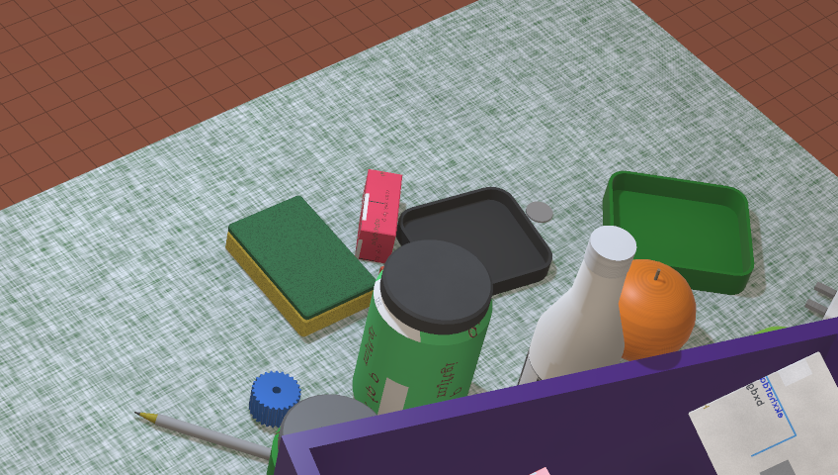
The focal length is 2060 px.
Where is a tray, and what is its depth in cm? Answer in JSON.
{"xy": [685, 228], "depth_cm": 164.7}
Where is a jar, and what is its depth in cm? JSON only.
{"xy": [423, 328], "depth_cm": 137.5}
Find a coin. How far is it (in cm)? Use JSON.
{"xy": [539, 212], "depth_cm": 163.2}
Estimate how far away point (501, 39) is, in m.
1.770
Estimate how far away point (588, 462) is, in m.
1.365
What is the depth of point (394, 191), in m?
1.576
